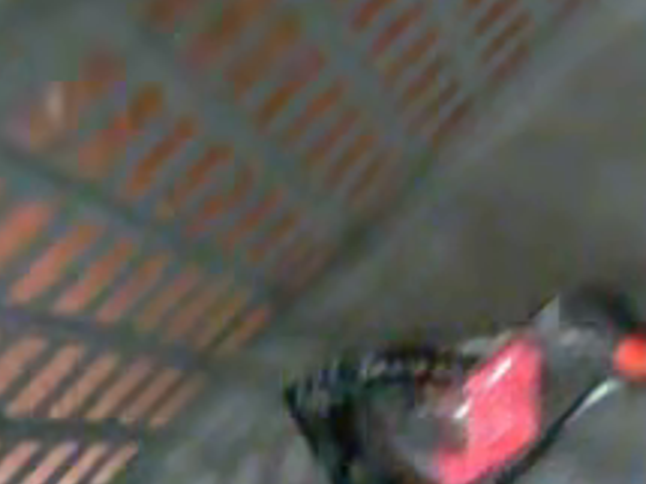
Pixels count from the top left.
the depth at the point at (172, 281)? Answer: 30.0 centimeters, roughly.
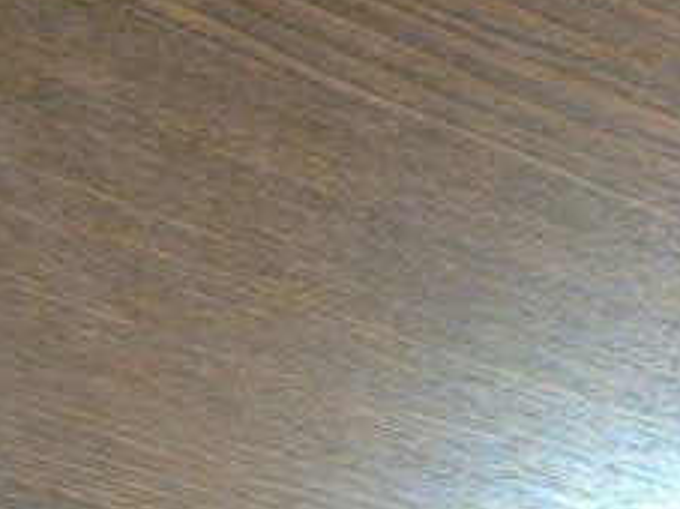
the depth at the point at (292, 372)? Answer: 25.6 centimeters, roughly.
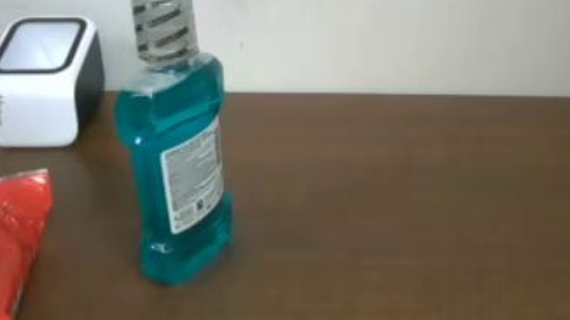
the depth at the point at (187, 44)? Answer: 31.2 centimeters, roughly.
